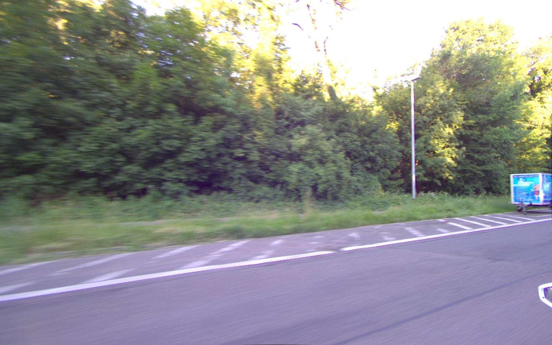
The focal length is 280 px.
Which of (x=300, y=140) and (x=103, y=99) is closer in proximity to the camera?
(x=103, y=99)

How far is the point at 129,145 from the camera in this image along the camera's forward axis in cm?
1129

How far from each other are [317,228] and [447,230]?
4.04 m

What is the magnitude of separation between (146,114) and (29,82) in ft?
13.3

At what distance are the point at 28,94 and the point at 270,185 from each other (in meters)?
10.5

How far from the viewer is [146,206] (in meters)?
11.1

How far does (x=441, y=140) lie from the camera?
23.2 m

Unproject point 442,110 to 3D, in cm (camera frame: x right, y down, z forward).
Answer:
(1429, -538, 2465)

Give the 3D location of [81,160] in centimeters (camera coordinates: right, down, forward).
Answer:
(-719, -51, 1036)

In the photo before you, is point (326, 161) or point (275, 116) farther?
point (275, 116)

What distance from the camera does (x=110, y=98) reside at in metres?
11.6

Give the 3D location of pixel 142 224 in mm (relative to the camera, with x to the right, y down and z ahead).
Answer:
(-3878, 1378, 8079)

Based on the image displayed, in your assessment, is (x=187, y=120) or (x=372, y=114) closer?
(x=187, y=120)

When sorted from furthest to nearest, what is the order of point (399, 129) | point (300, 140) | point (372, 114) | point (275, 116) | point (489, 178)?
point (489, 178) → point (399, 129) → point (372, 114) → point (275, 116) → point (300, 140)

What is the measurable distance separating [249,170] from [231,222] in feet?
18.9

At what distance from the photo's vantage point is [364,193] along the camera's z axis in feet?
60.2

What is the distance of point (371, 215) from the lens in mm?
11726

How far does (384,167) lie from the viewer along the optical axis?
20889 mm

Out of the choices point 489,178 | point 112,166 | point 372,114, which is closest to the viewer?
point 112,166

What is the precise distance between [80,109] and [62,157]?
1.80 m

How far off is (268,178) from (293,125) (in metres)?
3.70

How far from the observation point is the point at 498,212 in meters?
14.7

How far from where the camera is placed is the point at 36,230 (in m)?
6.37
